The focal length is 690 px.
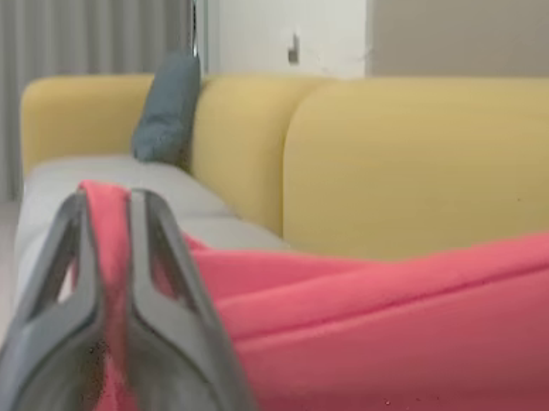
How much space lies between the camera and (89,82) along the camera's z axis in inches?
106.65

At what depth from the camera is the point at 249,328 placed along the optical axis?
11.1 centimetres

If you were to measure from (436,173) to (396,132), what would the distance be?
0.143 m

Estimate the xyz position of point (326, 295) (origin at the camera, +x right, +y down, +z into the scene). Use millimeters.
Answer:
(8, 15, 119)

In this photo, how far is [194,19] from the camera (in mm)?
3695

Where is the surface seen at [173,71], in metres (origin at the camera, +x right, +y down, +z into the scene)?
(-0.361, -0.487, 2.469)

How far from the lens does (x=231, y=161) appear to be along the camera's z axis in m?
2.031

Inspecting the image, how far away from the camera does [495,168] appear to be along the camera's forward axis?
0.956 m

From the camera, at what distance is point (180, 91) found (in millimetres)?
2422

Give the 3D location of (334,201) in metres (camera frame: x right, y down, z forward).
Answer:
(0.109, -0.011, 1.407)

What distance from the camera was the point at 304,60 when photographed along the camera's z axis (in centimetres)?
235.0

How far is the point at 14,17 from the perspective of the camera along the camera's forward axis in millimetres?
3347

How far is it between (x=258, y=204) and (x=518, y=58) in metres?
0.691

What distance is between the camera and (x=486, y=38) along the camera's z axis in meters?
1.490
